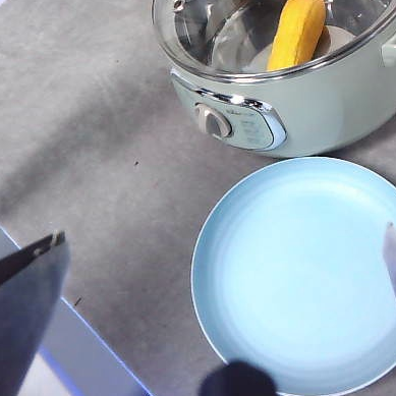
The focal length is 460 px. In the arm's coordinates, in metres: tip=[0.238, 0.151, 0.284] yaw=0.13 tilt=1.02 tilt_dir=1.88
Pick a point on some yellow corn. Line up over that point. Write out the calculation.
Yellow corn: pixel (296, 28)
Where the gripper would land: (323, 390)
Gap right in the picture ≈ 0.016 m, after correcting for the viewing angle (in raw pixels, the point is left of the landing spot)
Gap up in the picture ≈ 0.287 m
Picture right, in the arm's axes = (cos(yaw), sin(yaw)) = (cos(0.13), sin(0.13)) = (0.992, 0.130)
Picture up, in the arm's axes = (-sin(yaw), cos(yaw)) = (-0.130, 0.992)
Move = gap right × picture right + gap up × picture up = 0.016 × (0.992, 0.130) + 0.287 × (-0.130, 0.992) = (-0.021, 0.287) m
Target = tip + move = (0.238, 0.151) + (-0.021, 0.287) = (0.217, 0.438) m
Distance to move = √((-0.021)² + 0.287²) = 0.288 m
Already lined up (within 0.02 m)? 0.288 ≥ 0.02, so no
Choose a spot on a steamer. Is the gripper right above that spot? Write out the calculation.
Steamer: pixel (304, 86)
Where the gripper would land: (323, 390)
Gap right in the picture ≈ 0.019 m, after correcting for the viewing angle (in raw pixels, the point is left of the landing spot)
Gap up in the picture ≈ 0.189 m
Picture right, in the arm's axes = (cos(yaw), sin(yaw)) = (cos(0.13), sin(0.13)) = (0.992, 0.130)
Picture up, in the arm's axes = (-sin(yaw), cos(yaw)) = (-0.130, 0.992)
Move = gap right × picture right + gap up × picture up = 0.019 × (0.992, 0.130) + 0.189 × (-0.130, 0.992) = (-0.006, 0.190) m
Target = tip + move = (0.238, 0.151) + (-0.006, 0.190) = (0.232, 0.341) m
Distance to move = √((-0.006)² + 0.190²) = 0.190 m
Lined up (within 0.02 m)? 0.190 ≥ 0.02, so no
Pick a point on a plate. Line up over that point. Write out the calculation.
Plate: pixel (304, 273)
Where the gripper would land: (323, 390)
Gap right in the picture ≈ -0.005 m
Gap up in the picture ≈ 0.089 m
Picture right, in the arm's axes = (cos(yaw), sin(yaw)) = (cos(0.13), sin(0.13)) = (0.992, 0.130)
Picture up, in the arm's axes = (-sin(yaw), cos(yaw)) = (-0.130, 0.992)
Move = gap right × picture right + gap up × picture up = -0.005 × (0.992, 0.130) + 0.089 × (-0.130, 0.992) = (-0.017, 0.088) m
Target = tip + move = (0.238, 0.151) + (-0.017, 0.088) = (0.221, 0.239) m
Distance to move = √((-0.017)² + 0.088²) = 0.090 m
Already lined up (within 0.02 m)? 0.090 ≥ 0.02, so no
